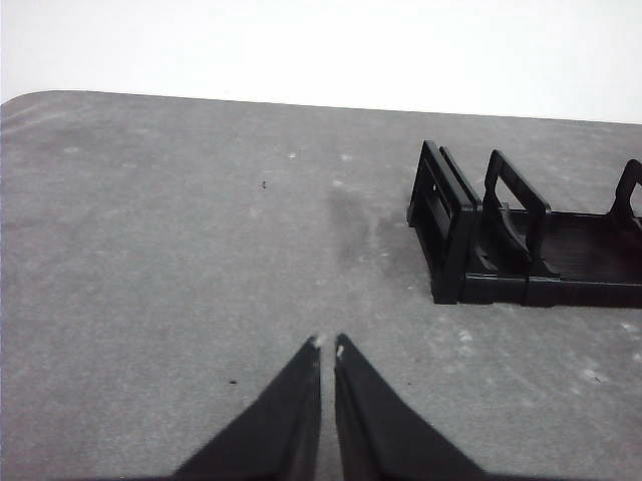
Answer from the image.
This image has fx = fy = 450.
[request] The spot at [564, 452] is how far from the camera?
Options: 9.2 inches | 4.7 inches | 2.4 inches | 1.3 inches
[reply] 9.2 inches
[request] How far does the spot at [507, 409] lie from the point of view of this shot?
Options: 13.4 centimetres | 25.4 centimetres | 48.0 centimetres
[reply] 25.4 centimetres
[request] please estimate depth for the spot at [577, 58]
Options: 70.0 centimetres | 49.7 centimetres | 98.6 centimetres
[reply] 70.0 centimetres
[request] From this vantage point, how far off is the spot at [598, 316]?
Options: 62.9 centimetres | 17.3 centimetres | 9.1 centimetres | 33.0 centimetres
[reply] 33.0 centimetres
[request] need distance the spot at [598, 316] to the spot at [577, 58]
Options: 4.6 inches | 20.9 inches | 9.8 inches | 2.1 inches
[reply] 20.9 inches
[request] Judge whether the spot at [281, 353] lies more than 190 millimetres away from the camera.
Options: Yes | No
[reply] Yes
